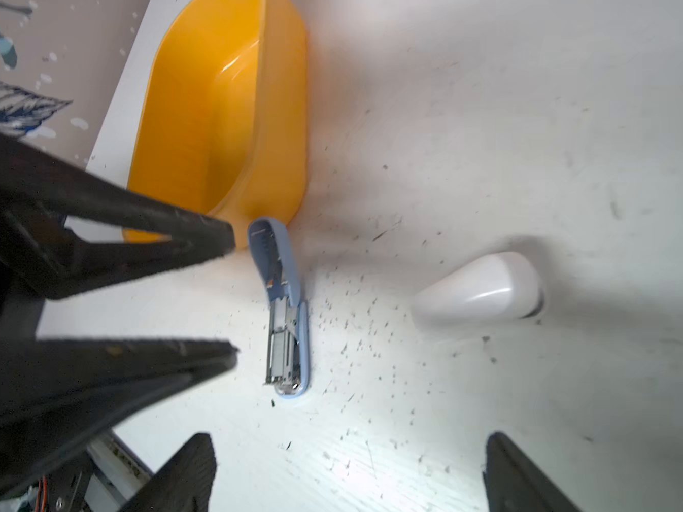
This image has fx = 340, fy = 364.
Q: Swiping on a touchscreen showing this image from the white stapler at (480, 290) straight over to the blue stapler at (284, 318), would the swipe go right or left?
A) right B) left
A: B
Q: If the gripper always grabs whichever remaining object is closest to the camera, would it grab the white stapler at (480, 290) earlier than the blue stapler at (284, 318)?
A) yes B) no
A: A
Q: Would it be false to say the white stapler at (480, 290) is to the left of the blue stapler at (284, 318) from the camera's view?
A) no B) yes
A: B
